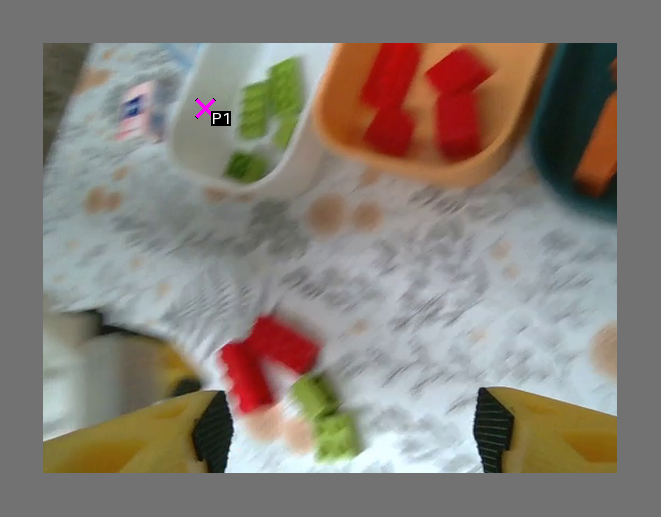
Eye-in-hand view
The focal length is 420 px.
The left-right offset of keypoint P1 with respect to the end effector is 152 mm left.
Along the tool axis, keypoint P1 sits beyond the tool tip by 404 mm.
